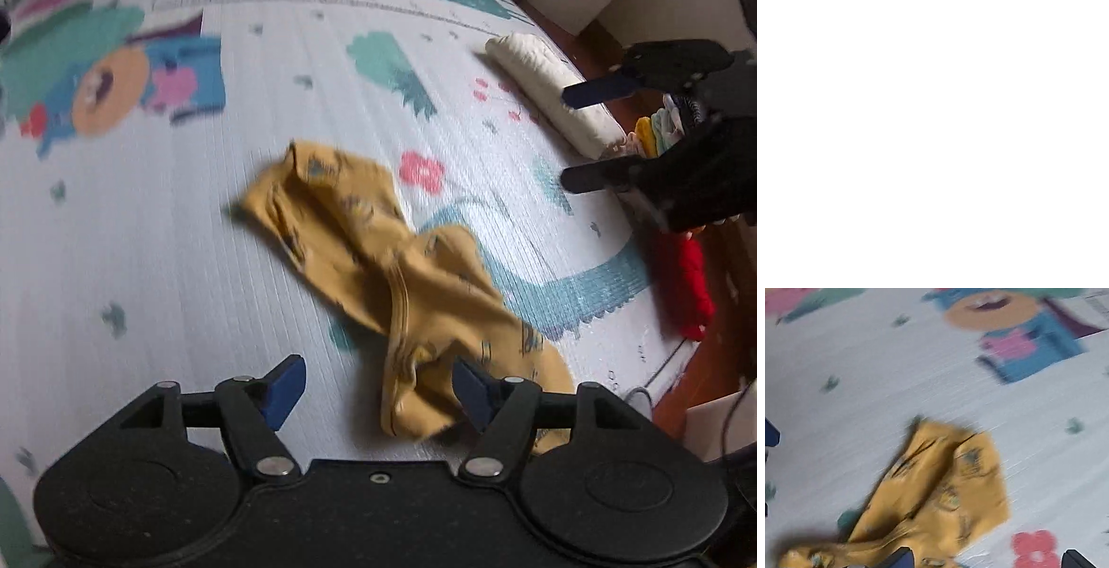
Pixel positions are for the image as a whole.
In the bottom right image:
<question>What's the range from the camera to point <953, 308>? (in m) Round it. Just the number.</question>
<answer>0.51</answer>
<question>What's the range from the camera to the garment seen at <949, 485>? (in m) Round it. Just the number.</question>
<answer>0.35</answer>
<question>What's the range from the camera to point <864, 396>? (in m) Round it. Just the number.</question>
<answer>0.41</answer>
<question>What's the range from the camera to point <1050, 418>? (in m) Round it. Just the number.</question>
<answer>0.40</answer>
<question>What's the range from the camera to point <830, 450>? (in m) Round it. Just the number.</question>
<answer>0.37</answer>
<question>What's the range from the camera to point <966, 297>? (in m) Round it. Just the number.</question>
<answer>0.52</answer>
